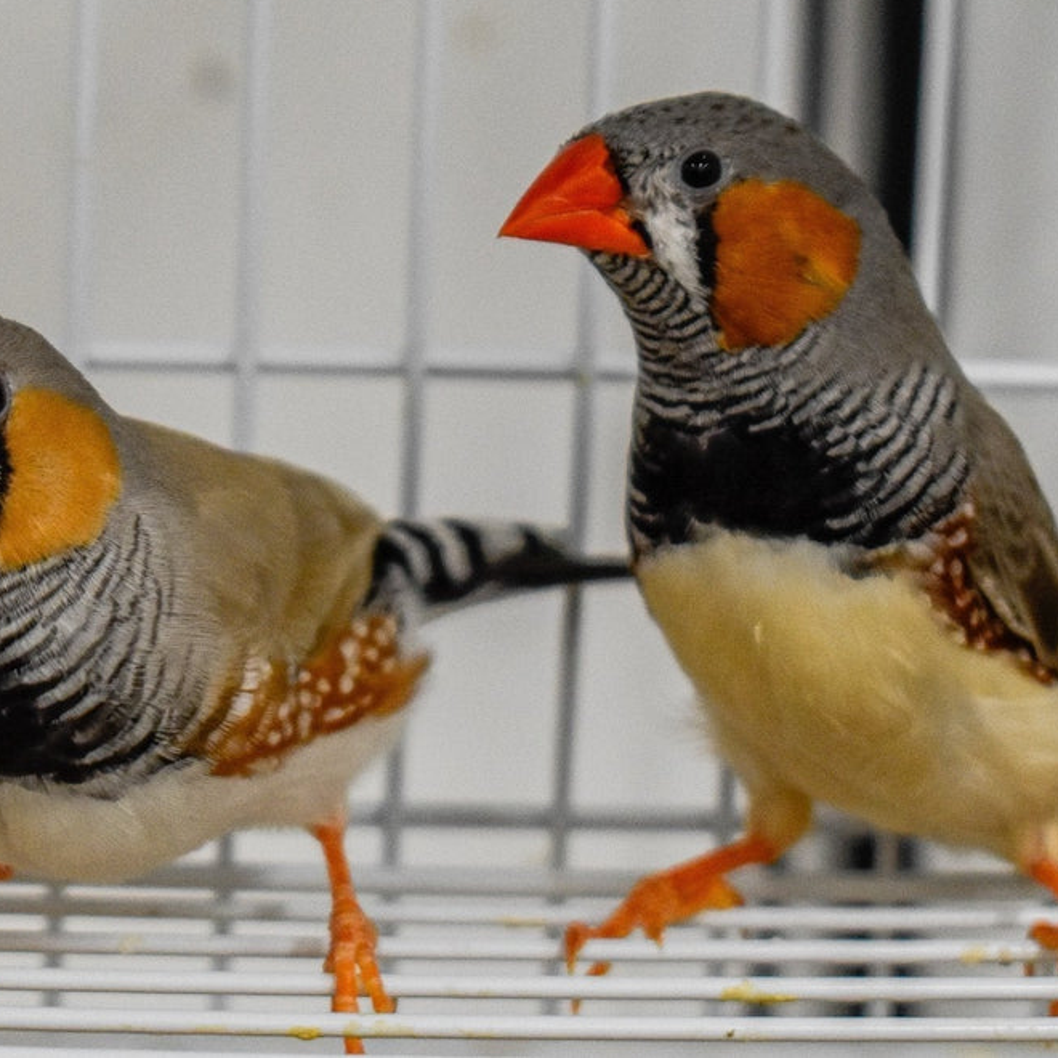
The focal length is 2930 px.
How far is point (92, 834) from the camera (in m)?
0.246
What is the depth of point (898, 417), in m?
0.259
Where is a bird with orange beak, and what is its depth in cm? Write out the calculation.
Position in the image: (840, 523)
Edges: (640, 108), (1055, 1009)
Span in the image = sqrt((1055 - 640)**2 + (1009 - 108)**2) = 992 px
Actual span ~ 8.8 cm
Distance = focal length * actual span / span in the image = 2930 * 8.8 / 992 = 26.0 cm
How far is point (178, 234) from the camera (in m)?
0.334
